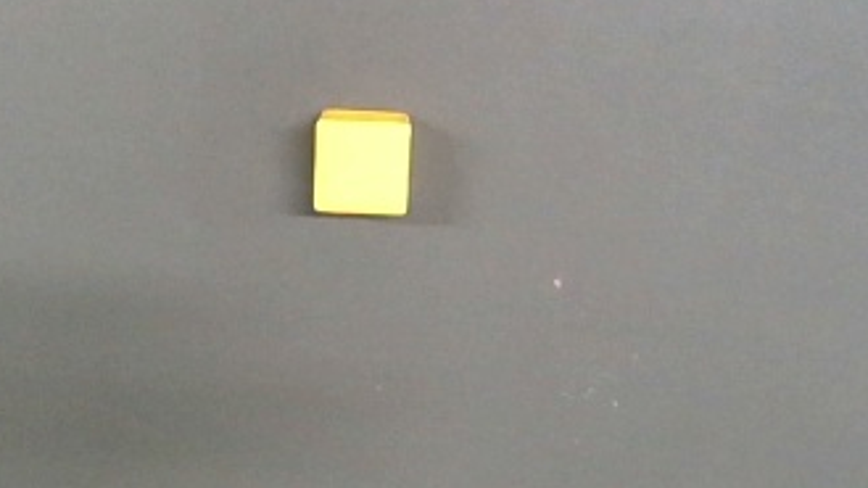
Grasp planning: width of the block, in m?
0.052 metres
camera to the block distance pls
In m, please.
0.545 metres
